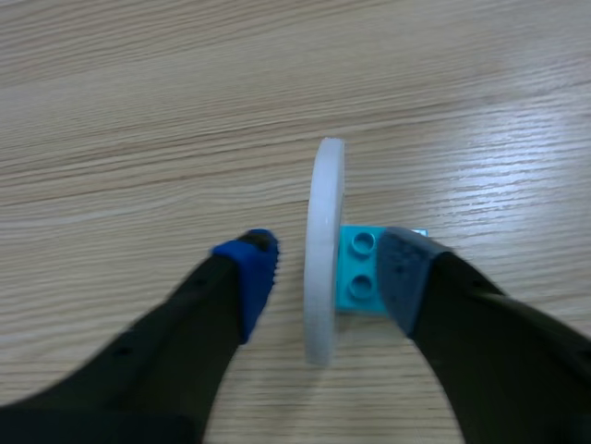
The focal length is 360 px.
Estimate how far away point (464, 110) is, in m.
0.176
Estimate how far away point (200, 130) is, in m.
0.205
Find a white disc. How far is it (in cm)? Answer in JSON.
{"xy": [327, 190], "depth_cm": 11.0}
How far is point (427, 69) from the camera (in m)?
0.187
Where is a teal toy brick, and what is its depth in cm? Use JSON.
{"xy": [357, 295], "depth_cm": 13.9}
